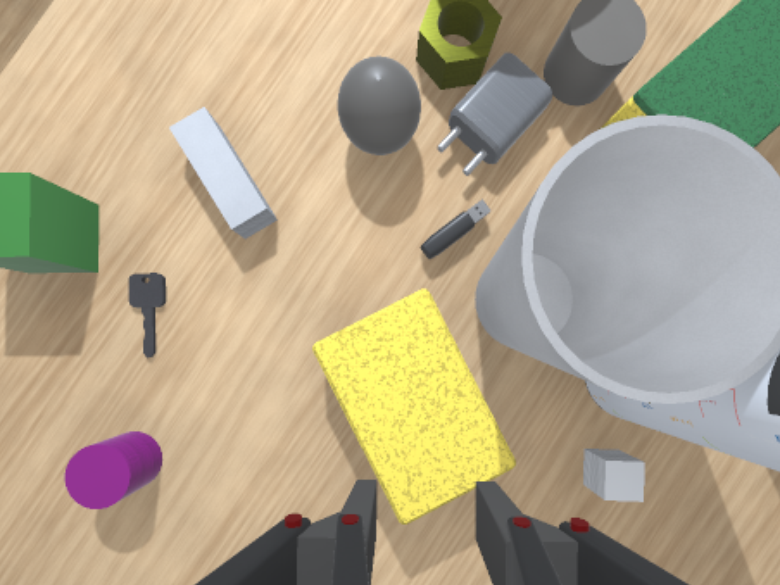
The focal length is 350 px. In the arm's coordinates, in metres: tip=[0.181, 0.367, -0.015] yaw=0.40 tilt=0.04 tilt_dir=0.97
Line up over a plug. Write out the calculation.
Plug: pixel (454, 230)
Spot straight below the gripper: (416, 467)
Offset right in the picture ≈ 0.021 m
Offset up in the picture ≈ 0.120 m
Picture right, in the arm's axes = (cos(yaw), sin(yaw)) = (cos(0.40), sin(0.40)) = (0.921, 0.389)
Picture up, in the arm's axes = (-sin(yaw), cos(yaw)) = (-0.389, 0.921)
Move = offset right × picture right + offset up × picture up = 0.021 × (0.921, 0.389) + 0.120 × (-0.389, 0.921) = (-0.027, 0.119) m
Target = tip + move = (0.181, 0.367) + (-0.027, 0.119) = (0.154, 0.486) m
Distance to move = √((-0.027)² + 0.119²) = 0.122 m
Already lined up (within 0.02 m)? 0.122 ≥ 0.02, so no
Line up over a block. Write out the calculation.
Block: pixel (613, 475)
Spot straight below the gripper: (416, 467)
Offset right in the picture ≈ 0.102 m
Offset up in the picture ≈ -0.007 m
Picture right, in the arm's axes = (cos(yaw), sin(yaw)) = (cos(0.40), sin(0.40)) = (0.921, 0.389)
Picture up, in the arm's axes = (-sin(yaw), cos(yaw)) = (-0.389, 0.921)
Move = offset right × picture right + offset up × picture up = 0.102 × (0.921, 0.389) + (-0.007) × (-0.389, 0.921) = (0.097, 0.033) m
Target = tip + move = (0.181, 0.367) + (0.097, 0.033) = (0.278, 0.400) m
Distance to move = √(0.097² + 0.033²) = 0.102 m
Already lined up (within 0.02 m)? 0.102 ≥ 0.02, so no
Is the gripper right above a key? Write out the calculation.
Key: pixel (147, 302)
Spot straight below the gripper: (416, 467)
Offset right in the picture ≈ -0.146 m
Offset up in the picture ≈ 0.080 m
Picture right, in the arm's axes = (cos(yaw), sin(yaw)) = (cos(0.40), sin(0.40)) = (0.921, 0.389)
Picture up, in the arm's axes = (-sin(yaw), cos(yaw)) = (-0.389, 0.921)
Move = offset right × picture right + offset up × picture up = -0.146 × (0.921, 0.389) + 0.080 × (-0.389, 0.921) = (-0.166, 0.017) m
Target = tip + move = (0.181, 0.367) + (-0.166, 0.017) = (0.015, 0.384) m
Distance to move = √((-0.166)² + 0.017²) = 0.167 m
Lined up (within 0.02 m)? 0.167 ≥ 0.02, so no
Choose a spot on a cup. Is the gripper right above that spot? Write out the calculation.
Cup: pixel (651, 263)
Spot straight below the gripper: (416, 467)
Offset right in the picture ≈ 0.095 m
Offset up in the picture ≈ 0.093 m
Picture right, in the arm's axes = (cos(yaw), sin(yaw)) = (cos(0.40), sin(0.40)) = (0.921, 0.389)
Picture up, in the arm's axes = (-sin(yaw), cos(yaw)) = (-0.389, 0.921)
Move = offset right × picture right + offset up × picture up = 0.095 × (0.921, 0.389) + 0.093 × (-0.389, 0.921) = (0.051, 0.123) m
Target = tip + move = (0.181, 0.367) + (0.051, 0.123) = (0.232, 0.490) m
Distance to move = √(0.051² + 0.123²) = 0.133 m
Lined up (within 0.02 m)? 0.133 ≥ 0.02, so no
